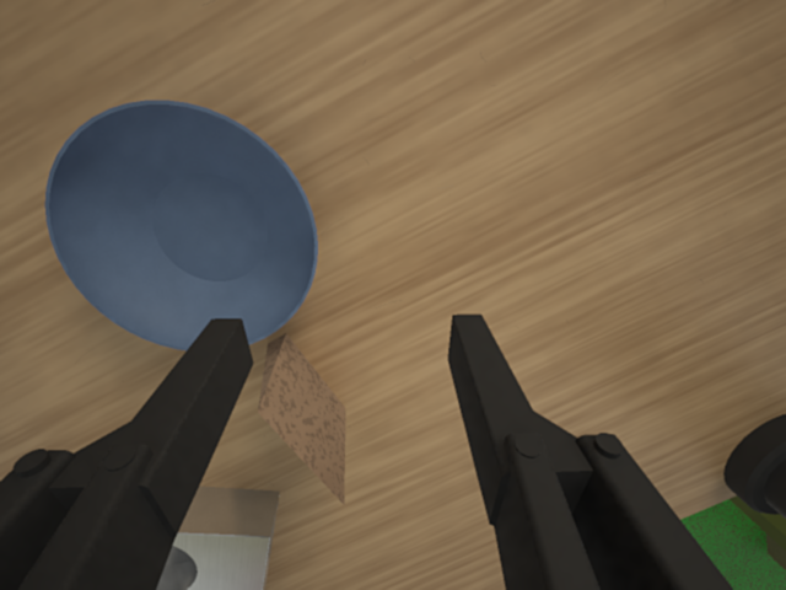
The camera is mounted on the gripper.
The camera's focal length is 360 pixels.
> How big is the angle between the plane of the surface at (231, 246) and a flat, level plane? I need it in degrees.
0
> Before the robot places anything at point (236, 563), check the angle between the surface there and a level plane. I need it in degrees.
0
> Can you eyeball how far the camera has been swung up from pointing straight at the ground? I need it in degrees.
23
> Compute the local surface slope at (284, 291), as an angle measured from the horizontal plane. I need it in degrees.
43
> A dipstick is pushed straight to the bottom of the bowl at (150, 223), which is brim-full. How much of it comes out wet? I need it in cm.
2.5
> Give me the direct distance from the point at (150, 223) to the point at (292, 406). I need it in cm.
11.0
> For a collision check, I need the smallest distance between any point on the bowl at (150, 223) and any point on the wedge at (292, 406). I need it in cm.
1.3
